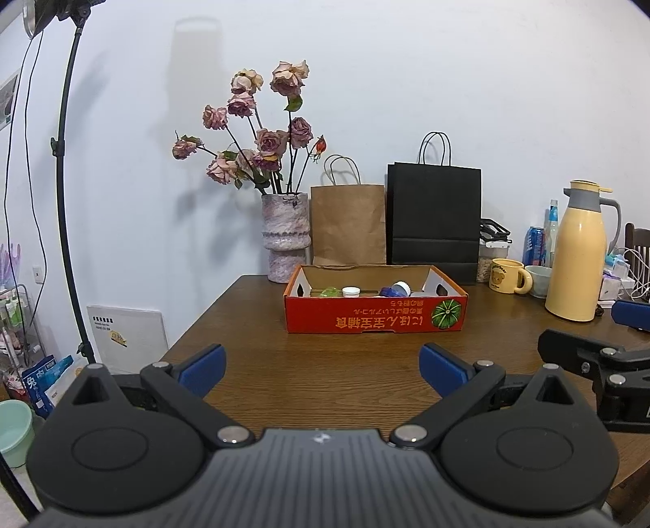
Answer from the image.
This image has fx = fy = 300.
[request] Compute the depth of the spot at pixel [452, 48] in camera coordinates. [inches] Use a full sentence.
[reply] The distance between the lens and the spot at pixel [452, 48] is 28.1 in.
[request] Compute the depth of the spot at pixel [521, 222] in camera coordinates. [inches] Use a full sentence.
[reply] The distance between the lens and the spot at pixel [521, 222] is 33.6 in.
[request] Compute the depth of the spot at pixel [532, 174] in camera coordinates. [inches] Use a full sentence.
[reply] The distance between the lens and the spot at pixel [532, 174] is 31.7 in.
